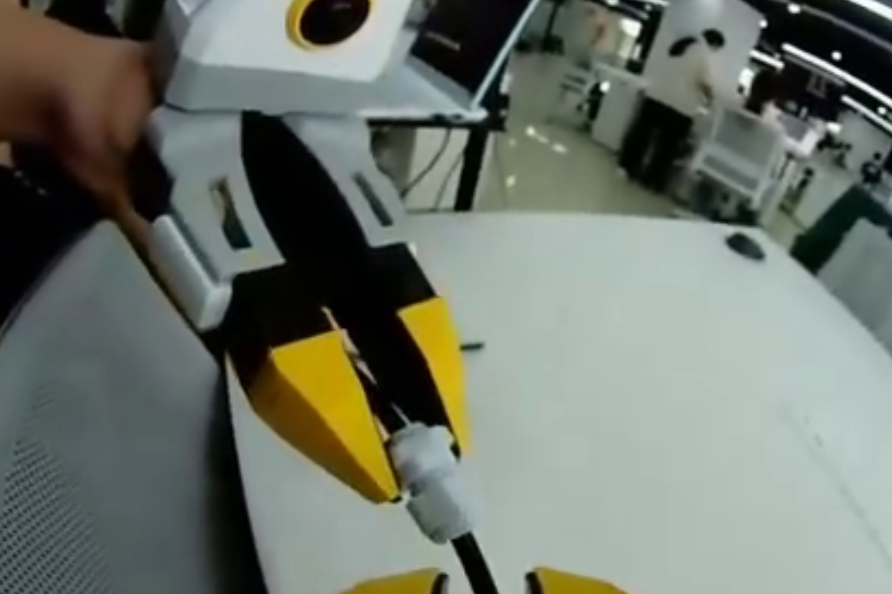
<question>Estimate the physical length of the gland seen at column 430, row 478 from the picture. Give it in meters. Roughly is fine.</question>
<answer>0.03m</answer>
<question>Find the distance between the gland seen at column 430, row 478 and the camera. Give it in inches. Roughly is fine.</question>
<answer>4in</answer>
